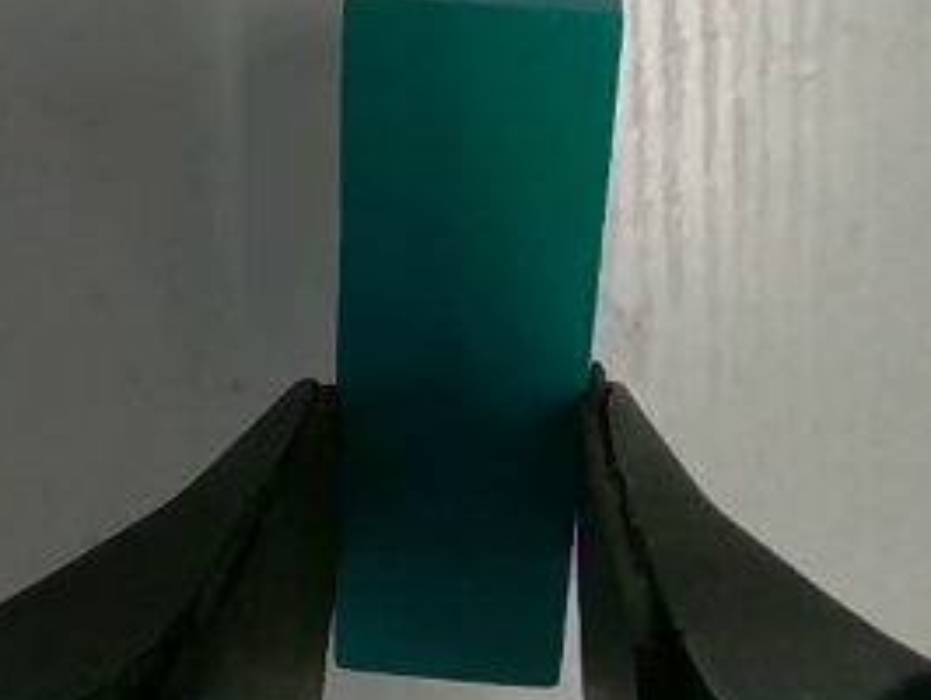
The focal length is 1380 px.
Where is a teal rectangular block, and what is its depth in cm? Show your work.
Location: (474, 327)
Edge pixels: (338, 317), (592, 338)
Size in pixels = sqrt((592 - 338)^2 + (338 - 317)^2) = 255 px
Actual size: about 2.5 cm
Depth = focal length * actual size / size in pixels = 1380 * 2.5 / 255 = 13.5 cm
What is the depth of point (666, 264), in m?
0.186
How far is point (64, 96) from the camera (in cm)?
17.1
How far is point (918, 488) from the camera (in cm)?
19.9
